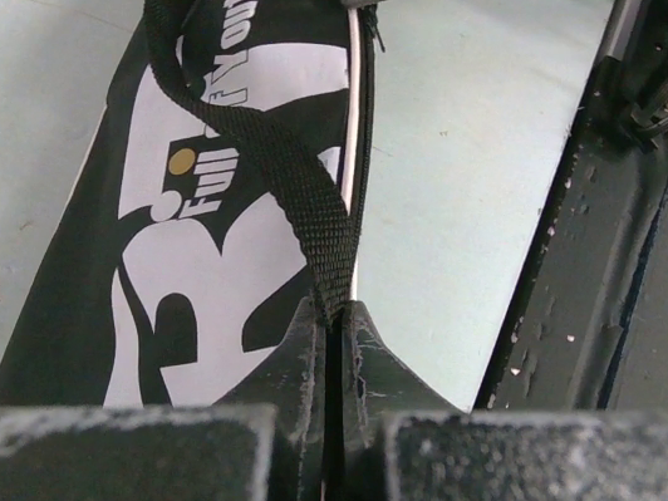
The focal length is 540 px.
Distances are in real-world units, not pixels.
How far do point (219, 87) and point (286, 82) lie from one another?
0.097ft

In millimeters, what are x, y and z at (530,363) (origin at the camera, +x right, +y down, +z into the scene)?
(106, 61, 288)

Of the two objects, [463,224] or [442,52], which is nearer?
[463,224]

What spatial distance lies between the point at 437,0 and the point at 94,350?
28.0 cm

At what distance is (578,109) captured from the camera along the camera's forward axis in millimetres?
332

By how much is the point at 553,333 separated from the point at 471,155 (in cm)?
11.1

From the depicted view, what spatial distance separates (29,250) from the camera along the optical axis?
0.870 ft

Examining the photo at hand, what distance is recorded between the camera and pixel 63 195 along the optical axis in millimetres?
273

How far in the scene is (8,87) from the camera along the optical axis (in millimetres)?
282

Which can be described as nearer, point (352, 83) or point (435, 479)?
point (435, 479)

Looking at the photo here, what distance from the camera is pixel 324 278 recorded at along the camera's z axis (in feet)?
0.398

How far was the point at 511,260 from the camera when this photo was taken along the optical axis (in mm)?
302

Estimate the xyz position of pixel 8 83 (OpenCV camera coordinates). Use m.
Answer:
(-0.170, -0.087, 0.283)

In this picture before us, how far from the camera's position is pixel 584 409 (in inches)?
11.16

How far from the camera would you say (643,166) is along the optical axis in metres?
0.325

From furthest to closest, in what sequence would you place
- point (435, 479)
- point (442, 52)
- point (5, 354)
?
point (442, 52) → point (5, 354) → point (435, 479)

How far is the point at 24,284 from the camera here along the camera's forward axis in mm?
261

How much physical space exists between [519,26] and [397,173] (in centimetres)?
13.4

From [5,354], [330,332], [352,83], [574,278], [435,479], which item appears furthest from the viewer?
[574,278]

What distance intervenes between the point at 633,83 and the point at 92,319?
1.088 feet

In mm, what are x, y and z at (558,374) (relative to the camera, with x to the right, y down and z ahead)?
(121, 67, 288)

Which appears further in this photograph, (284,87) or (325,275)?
(284,87)

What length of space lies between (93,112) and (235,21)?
0.387ft
